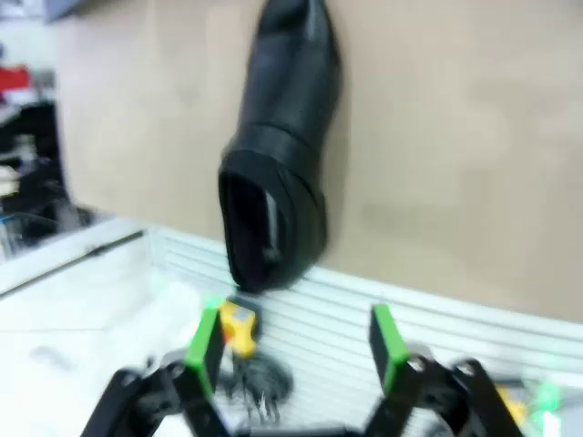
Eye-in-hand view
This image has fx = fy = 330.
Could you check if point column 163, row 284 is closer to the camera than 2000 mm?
Yes.
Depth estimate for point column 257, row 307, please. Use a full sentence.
The distance from the camera to point column 257, row 307 comes out to 604 mm.
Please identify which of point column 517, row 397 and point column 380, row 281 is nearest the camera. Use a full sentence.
Comparing point column 517, row 397 and point column 380, row 281, the smaller distance from the camera belongs to point column 380, row 281.
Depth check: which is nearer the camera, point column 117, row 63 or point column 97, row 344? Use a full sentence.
Comparing point column 117, row 63 and point column 97, row 344, the smaller distance from the camera belongs to point column 117, row 63.
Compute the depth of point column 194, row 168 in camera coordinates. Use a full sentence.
The camera depth at point column 194, row 168 is 372 mm.
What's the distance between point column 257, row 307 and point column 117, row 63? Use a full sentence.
From point column 257, row 307 to point column 117, row 63 it is 480 mm.
